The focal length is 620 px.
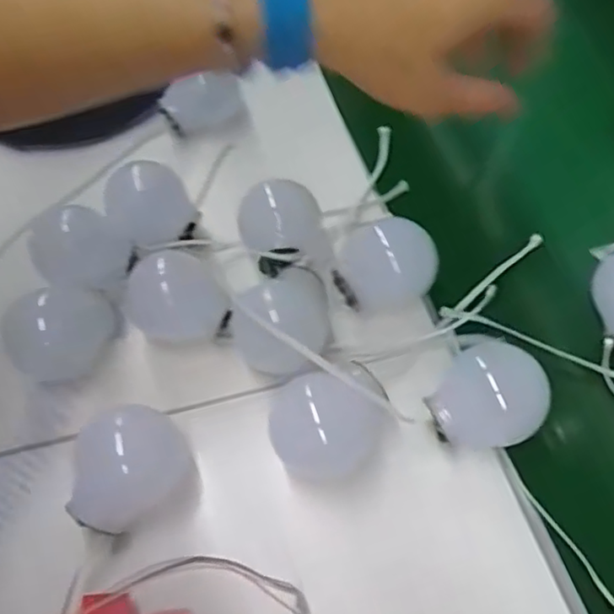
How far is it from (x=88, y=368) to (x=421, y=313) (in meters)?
0.23

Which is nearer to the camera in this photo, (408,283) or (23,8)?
(23,8)

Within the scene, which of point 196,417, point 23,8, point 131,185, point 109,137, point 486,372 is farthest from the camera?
point 109,137

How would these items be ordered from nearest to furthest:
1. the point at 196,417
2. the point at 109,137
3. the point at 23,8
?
1. the point at 23,8
2. the point at 196,417
3. the point at 109,137

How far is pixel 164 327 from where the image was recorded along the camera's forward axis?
413 millimetres

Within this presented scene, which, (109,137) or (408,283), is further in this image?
(109,137)

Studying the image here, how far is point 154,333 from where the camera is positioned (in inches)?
16.28

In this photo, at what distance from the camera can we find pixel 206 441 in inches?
15.77

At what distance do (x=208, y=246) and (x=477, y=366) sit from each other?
21.6 cm

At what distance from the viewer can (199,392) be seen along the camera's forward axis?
408mm

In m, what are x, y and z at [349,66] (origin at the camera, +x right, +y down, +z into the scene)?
(0.018, -0.100, 0.258)

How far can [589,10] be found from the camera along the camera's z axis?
0.85 m

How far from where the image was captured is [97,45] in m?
0.28

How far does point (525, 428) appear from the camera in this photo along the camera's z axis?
357 millimetres

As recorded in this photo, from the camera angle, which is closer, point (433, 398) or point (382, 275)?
point (433, 398)

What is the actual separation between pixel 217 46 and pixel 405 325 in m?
0.24

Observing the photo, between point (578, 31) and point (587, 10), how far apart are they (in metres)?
0.03

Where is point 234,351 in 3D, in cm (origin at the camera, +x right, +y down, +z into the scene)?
(-4.9, 3.0, 41.9)

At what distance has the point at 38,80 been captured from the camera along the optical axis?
289 millimetres

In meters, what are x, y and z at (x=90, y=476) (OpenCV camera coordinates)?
(-0.118, 0.092, 0.337)

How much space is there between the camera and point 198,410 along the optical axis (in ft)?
1.33

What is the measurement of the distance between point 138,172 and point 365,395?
234 mm

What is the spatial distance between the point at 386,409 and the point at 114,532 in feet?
0.55
